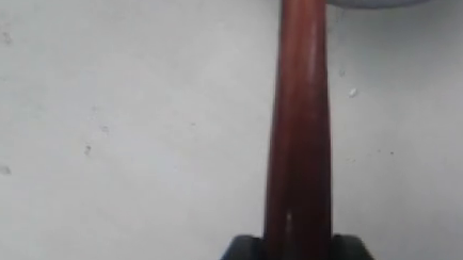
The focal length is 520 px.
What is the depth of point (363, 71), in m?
0.235
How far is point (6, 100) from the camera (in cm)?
18.9
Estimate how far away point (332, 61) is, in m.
0.228
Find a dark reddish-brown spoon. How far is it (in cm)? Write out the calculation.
Position in the image: (298, 190)
Edges: (273, 117), (329, 117)
Apparent span = 329 - 273 = 56 px
Physical span ≈ 1.2 cm
Depth = focal length * physical span / apparent span = 520 * 1.2 / 56 = 11.1 cm
